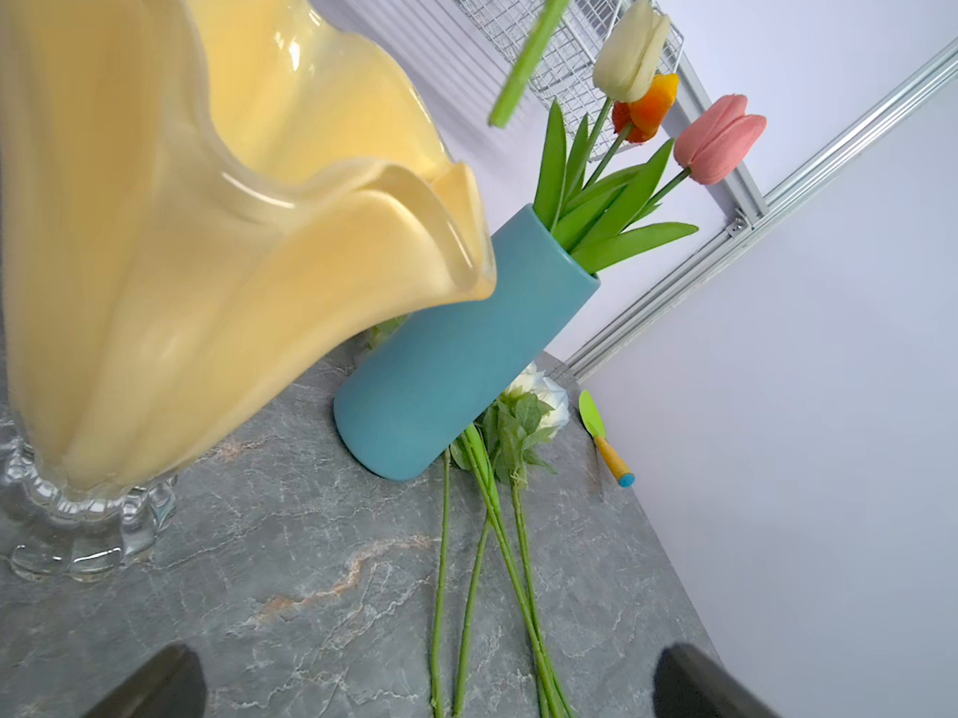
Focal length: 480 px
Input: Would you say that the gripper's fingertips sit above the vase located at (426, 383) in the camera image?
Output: No.
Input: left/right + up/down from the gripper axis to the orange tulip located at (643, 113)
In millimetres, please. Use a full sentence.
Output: Aligning the claw with the orange tulip located at (643, 113) in gripper coordinates takes 142 millimetres to the right and 104 millimetres up.
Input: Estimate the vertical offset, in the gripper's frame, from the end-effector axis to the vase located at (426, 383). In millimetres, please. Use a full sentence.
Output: The up/down move of the end effector in its own frame that lines it up with the vase located at (426, 383) is 58 millimetres down.
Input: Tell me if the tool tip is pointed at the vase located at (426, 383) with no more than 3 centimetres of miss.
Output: No.
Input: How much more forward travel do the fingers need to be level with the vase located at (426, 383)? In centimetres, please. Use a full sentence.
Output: Moving straight along its axis, the tool tip reaches the level of the vase located at (426, 383) after 25.0 centimetres.
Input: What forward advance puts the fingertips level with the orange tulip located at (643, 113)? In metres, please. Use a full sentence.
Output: The orange tulip located at (643, 113) lies ahead of the gripper tips, along the gripper axis, by 0.287 metres.
